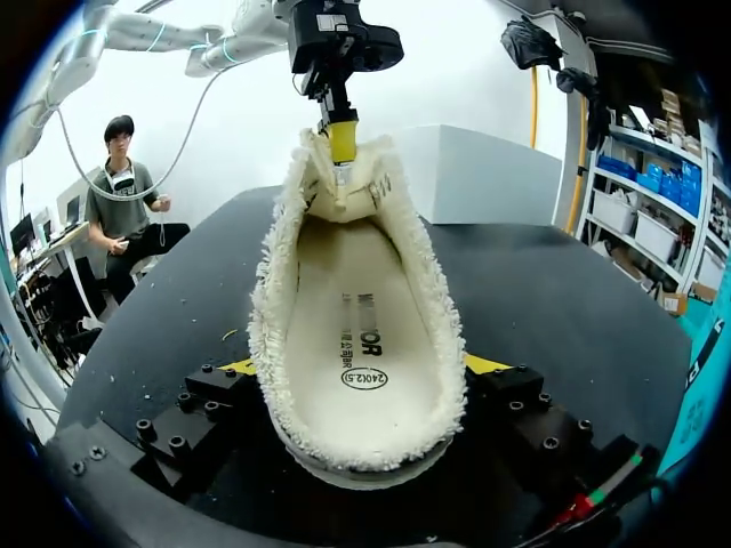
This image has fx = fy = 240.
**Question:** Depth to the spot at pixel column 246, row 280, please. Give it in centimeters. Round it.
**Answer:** 19

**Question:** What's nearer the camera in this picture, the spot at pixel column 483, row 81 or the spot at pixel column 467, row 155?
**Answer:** spot at pixel column 467, row 155

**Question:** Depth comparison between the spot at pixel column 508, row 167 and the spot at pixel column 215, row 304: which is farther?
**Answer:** spot at pixel column 508, row 167

